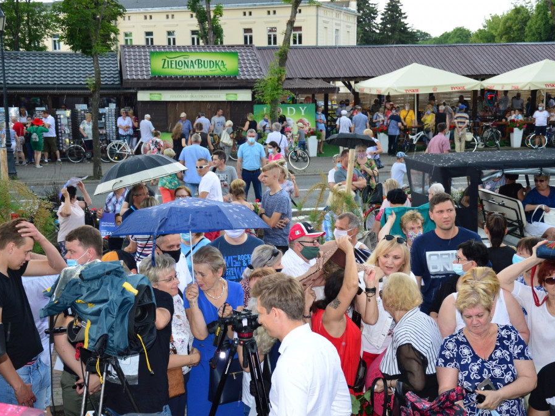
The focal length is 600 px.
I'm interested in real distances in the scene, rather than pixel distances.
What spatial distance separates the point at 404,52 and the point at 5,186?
26.4 m

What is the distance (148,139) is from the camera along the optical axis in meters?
21.6

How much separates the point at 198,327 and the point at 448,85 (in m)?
20.5

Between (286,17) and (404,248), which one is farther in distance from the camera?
(286,17)

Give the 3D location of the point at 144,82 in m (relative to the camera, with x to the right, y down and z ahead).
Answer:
(-5.48, -5.19, 24.70)

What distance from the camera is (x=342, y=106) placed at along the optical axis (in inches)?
1153

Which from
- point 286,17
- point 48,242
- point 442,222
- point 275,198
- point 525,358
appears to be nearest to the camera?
point 525,358

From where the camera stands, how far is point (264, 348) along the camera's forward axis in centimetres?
456

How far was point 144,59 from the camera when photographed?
26.1 meters

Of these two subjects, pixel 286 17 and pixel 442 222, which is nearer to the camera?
pixel 442 222

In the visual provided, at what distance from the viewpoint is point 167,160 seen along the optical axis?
7159mm

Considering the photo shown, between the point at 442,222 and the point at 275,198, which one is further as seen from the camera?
the point at 275,198

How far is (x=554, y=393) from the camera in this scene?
429cm

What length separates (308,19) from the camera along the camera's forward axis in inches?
2434

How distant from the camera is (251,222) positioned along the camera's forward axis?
5.68 m

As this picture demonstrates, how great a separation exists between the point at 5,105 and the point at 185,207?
15.0 m

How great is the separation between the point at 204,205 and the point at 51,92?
71.0 ft

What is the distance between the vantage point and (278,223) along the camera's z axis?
8148 mm

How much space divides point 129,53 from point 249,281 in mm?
23161

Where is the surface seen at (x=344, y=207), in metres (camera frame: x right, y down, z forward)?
(0.95, 0.00, 8.50)

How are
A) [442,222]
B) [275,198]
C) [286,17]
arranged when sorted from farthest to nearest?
[286,17], [275,198], [442,222]

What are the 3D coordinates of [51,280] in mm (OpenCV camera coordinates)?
(-2047, 656, 5409)

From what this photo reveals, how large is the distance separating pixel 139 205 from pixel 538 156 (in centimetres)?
586
